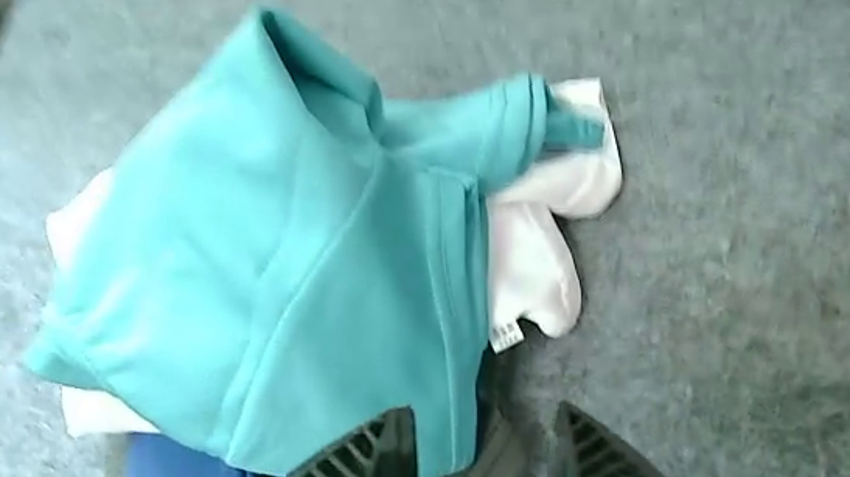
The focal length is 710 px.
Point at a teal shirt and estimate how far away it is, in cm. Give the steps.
Pixel: (275, 282)
Edge pixels: (226, 462), (378, 87)
Size in the image = √((378 - 226)² + (462 - 87)²) = 405 px
Actual size ≈ 13.4 cm
Distance from the camera = focal length × actual size / size in the image = 710 × 13.4 / 405 = 23.5 cm
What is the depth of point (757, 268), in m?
0.284
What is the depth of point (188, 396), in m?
0.231
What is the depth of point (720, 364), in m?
0.277
